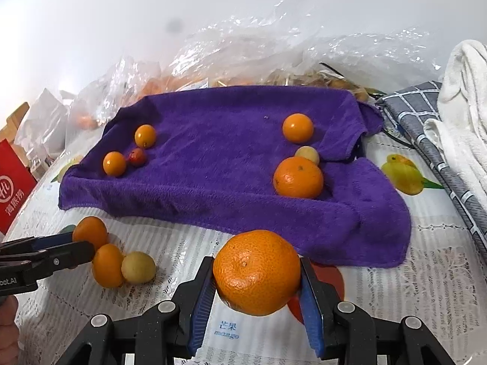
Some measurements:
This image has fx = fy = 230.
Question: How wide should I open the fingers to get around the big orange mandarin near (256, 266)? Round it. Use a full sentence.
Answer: Side to side, the width of the big orange mandarin near (256, 266) is about 4cm.

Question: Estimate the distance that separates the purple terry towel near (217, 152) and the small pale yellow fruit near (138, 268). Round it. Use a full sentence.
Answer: As the crow flies, the purple terry towel near (217, 152) to the small pale yellow fruit near (138, 268) is 15cm.

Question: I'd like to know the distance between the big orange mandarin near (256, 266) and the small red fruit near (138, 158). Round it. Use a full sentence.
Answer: The straight-line distance between the big orange mandarin near (256, 266) and the small red fruit near (138, 158) is 23cm.

